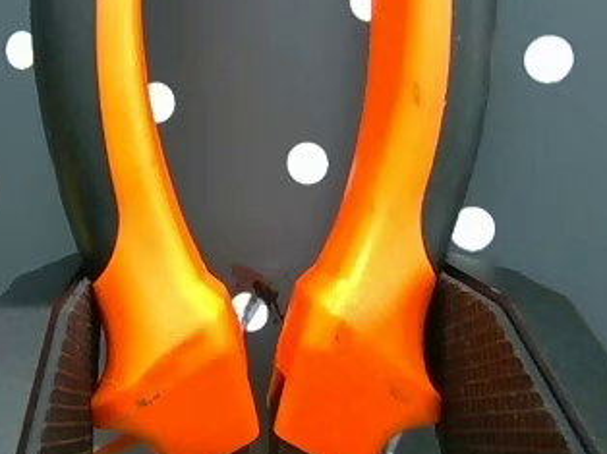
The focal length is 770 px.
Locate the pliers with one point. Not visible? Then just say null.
(391, 128)
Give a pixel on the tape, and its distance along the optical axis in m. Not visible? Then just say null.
null
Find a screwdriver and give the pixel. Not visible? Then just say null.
null
